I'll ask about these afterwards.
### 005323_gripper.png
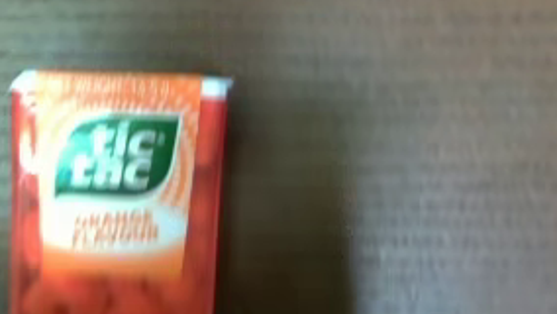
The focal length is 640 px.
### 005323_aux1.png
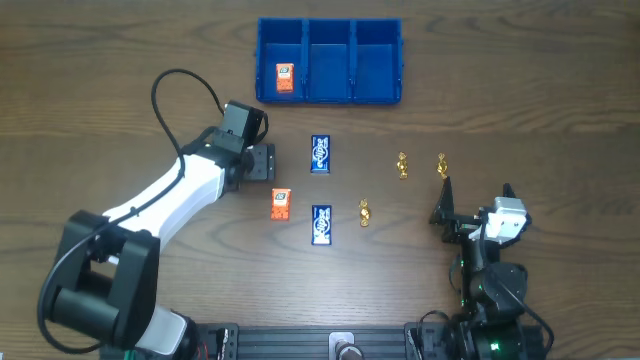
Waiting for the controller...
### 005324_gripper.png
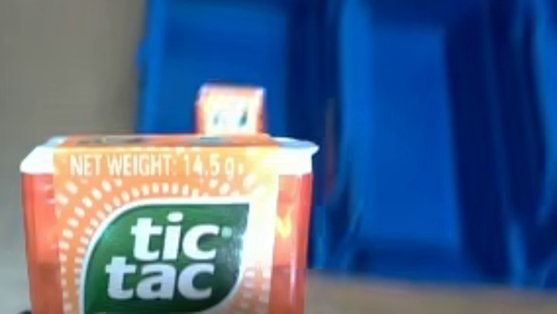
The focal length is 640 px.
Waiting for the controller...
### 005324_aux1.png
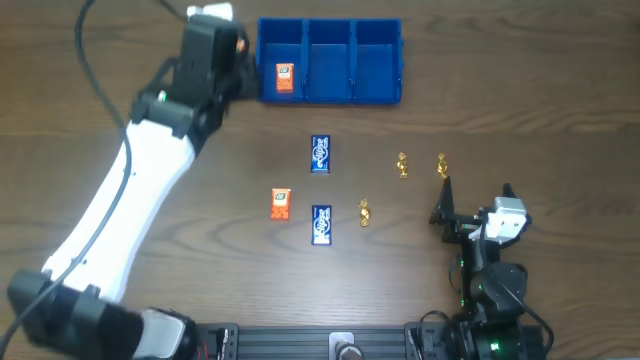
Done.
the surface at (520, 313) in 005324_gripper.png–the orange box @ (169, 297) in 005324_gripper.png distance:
34.5cm.
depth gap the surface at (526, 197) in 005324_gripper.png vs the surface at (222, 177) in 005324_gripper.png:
26.0cm.
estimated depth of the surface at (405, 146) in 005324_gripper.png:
39.4cm.
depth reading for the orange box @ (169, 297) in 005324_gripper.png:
8.0cm.
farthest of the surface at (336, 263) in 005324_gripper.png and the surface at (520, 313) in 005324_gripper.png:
The surface at (520, 313) in 005324_gripper.png.
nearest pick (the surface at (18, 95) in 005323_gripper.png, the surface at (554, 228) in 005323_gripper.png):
The surface at (18, 95) in 005323_gripper.png.
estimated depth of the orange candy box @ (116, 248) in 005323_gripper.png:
10.8cm.
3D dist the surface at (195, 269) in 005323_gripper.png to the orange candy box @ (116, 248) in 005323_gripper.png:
1.4cm.
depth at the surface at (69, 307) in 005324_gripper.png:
7.8cm.
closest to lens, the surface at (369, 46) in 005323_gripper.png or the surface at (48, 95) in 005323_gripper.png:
The surface at (48, 95) in 005323_gripper.png.
